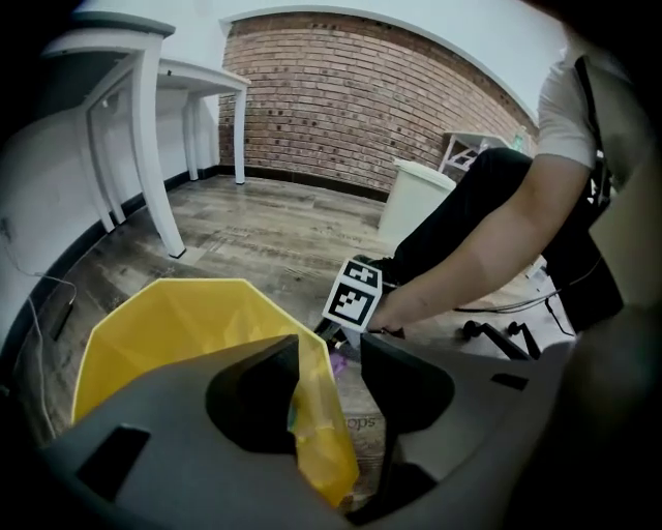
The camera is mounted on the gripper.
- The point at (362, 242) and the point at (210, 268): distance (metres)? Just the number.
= 0.657
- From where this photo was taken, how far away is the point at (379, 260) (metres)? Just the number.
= 0.529
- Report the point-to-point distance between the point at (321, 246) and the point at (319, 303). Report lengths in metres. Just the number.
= 0.285
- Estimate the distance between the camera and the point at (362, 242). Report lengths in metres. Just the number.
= 0.761
